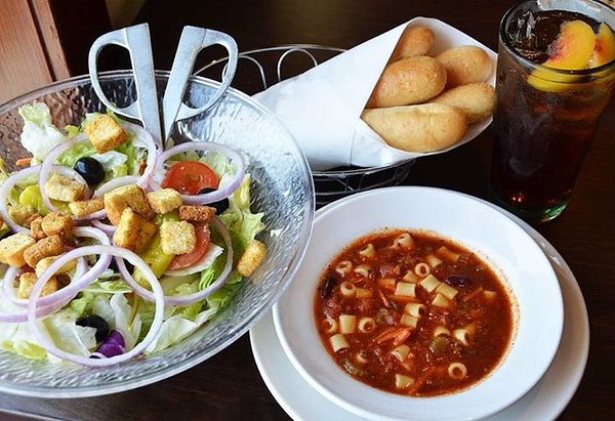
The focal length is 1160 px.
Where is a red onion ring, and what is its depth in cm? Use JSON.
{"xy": [105, 253], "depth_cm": 74.3}
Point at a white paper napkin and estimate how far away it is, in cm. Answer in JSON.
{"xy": [346, 97], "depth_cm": 85.8}
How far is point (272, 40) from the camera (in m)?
1.04
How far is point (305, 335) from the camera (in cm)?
75.5
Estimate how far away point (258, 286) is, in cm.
75.9
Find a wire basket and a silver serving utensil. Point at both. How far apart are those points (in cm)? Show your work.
Wire basket: at (289, 67), depth ~ 99.6 cm
Silver serving utensil: at (148, 76), depth ~ 82.8 cm
Offset in the image plane ~ 10.2 cm
Depth offset = 99.6 - 82.8 = 16.8 cm
Distance = sqrt(offset in the image plane**2 + depth offset**2) = sqrt(10.2**2 + 16.8**2) = 19.7 cm
